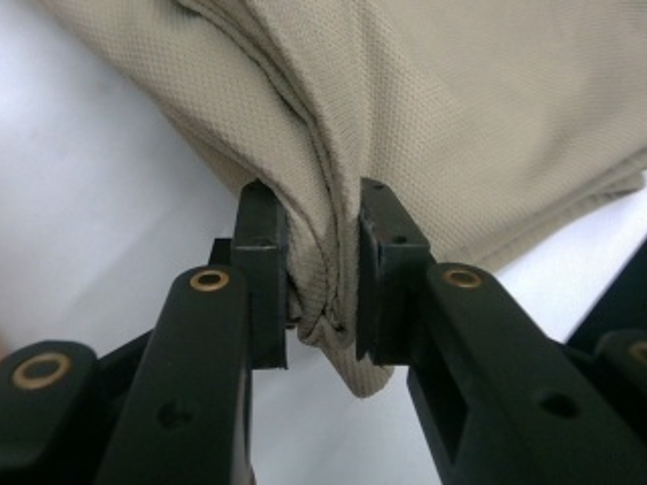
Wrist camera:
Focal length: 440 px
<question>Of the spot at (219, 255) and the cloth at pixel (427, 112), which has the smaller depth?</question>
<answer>The spot at (219, 255)</answer>
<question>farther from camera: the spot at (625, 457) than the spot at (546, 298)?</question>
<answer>No</answer>
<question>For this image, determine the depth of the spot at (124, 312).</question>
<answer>130mm</answer>
